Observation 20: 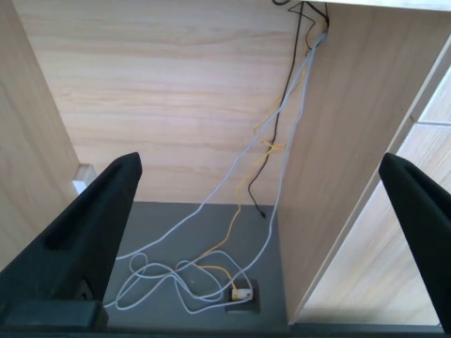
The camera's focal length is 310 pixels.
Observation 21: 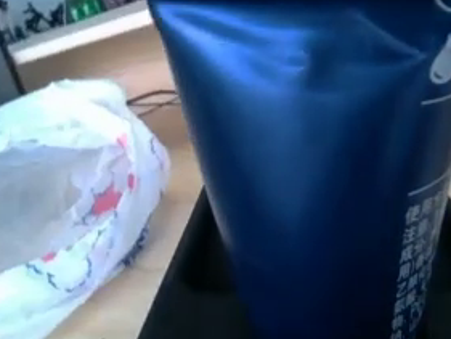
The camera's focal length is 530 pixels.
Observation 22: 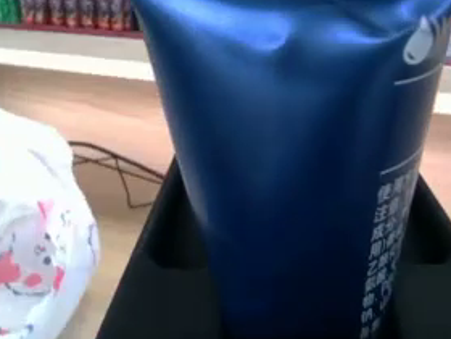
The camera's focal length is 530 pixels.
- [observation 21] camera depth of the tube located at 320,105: 0.05 meters
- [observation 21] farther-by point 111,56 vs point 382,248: 0.78 meters
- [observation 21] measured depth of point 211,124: 0.06 meters
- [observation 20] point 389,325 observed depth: 0.85 meters
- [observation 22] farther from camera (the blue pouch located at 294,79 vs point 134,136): point 134,136
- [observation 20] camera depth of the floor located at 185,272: 1.05 meters
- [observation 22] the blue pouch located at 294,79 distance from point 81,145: 0.71 meters
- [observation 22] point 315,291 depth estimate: 0.07 meters
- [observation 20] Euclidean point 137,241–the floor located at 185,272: 0.21 meters
